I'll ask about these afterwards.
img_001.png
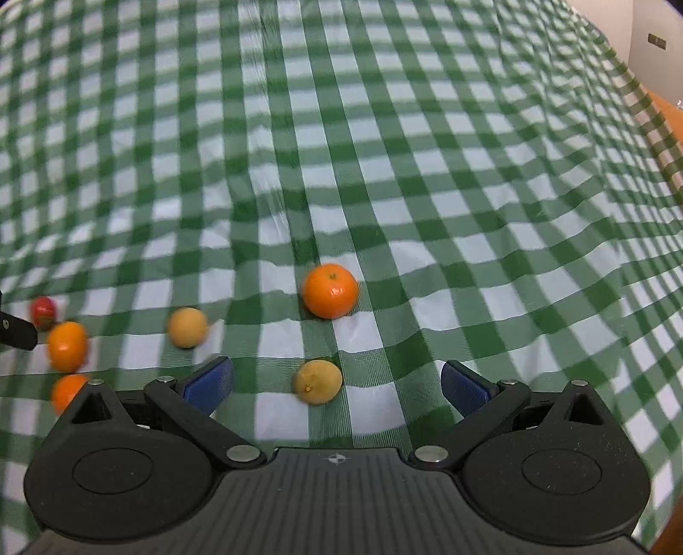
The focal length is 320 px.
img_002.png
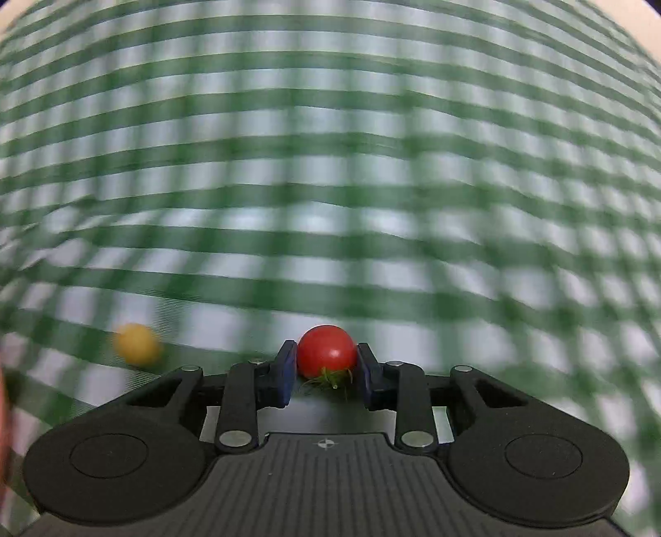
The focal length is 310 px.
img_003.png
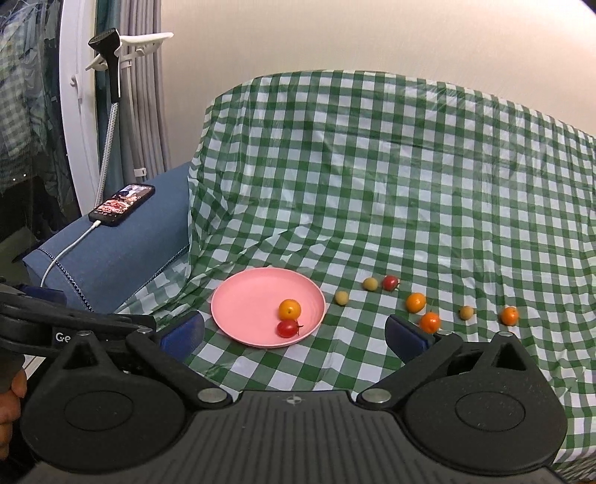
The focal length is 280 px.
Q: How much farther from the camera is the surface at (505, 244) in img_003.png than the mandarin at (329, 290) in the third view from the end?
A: 34.6cm
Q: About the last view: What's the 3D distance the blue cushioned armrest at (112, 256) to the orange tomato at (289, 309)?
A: roughly 31.4cm
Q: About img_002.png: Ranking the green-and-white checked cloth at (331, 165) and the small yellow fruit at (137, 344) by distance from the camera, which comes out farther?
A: the green-and-white checked cloth
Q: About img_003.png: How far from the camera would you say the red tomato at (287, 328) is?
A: roughly 42.5cm
